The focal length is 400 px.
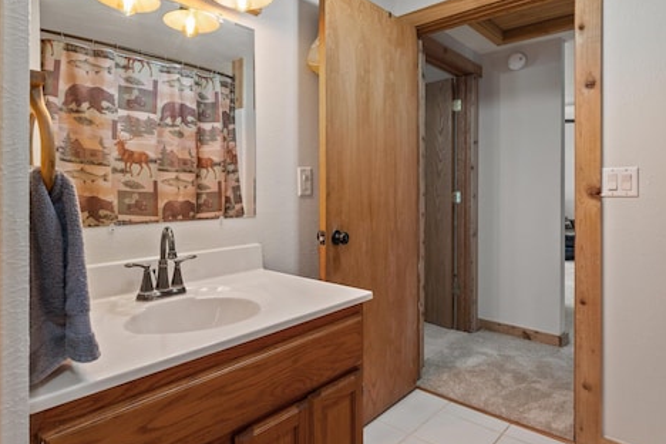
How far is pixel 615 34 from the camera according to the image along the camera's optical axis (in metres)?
1.73

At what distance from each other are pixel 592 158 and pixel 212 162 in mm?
1600

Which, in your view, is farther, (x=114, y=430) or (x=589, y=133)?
(x=589, y=133)

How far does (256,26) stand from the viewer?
1597mm

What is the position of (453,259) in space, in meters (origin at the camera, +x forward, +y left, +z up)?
(3.37, -0.96, -0.29)

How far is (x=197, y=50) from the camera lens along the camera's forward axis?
1425 millimetres

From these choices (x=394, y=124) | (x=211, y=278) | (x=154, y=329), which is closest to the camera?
(x=154, y=329)

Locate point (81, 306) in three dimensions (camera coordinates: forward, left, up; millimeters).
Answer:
(688, 442, -147)

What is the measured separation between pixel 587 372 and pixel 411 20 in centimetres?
194

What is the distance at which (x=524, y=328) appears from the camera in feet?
10.6

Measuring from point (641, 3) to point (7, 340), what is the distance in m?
2.28

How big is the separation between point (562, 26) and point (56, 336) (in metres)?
3.32

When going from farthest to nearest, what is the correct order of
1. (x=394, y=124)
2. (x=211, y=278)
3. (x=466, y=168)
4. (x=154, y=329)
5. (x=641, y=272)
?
(x=466, y=168)
(x=394, y=124)
(x=641, y=272)
(x=211, y=278)
(x=154, y=329)

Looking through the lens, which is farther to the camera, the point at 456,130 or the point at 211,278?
the point at 456,130

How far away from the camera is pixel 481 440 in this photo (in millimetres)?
1982

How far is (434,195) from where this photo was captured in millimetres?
3410

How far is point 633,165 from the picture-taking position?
5.69ft

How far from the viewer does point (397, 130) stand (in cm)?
212

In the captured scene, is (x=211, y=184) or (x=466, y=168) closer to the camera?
(x=211, y=184)

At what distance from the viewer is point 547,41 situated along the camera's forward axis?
297cm

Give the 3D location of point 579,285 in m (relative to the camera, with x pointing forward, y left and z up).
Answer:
(1.89, -1.08, -0.27)

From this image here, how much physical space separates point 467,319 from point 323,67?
247cm

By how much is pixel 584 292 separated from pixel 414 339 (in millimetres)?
894
